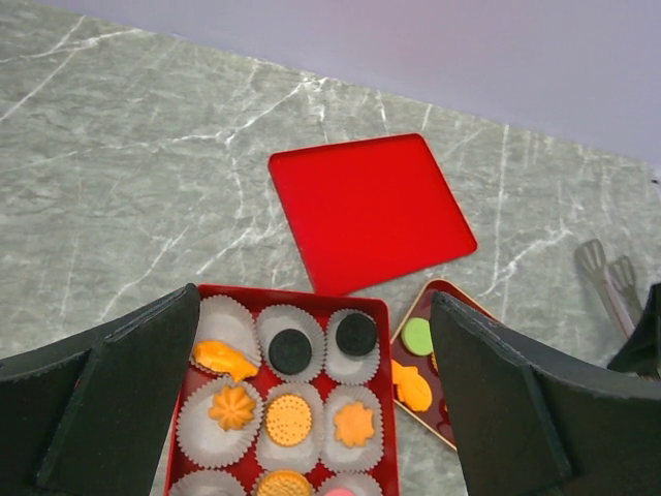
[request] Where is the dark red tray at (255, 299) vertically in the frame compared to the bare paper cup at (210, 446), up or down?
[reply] up
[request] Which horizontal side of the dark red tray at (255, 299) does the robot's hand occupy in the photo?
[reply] right
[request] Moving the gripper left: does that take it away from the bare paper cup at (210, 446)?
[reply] no
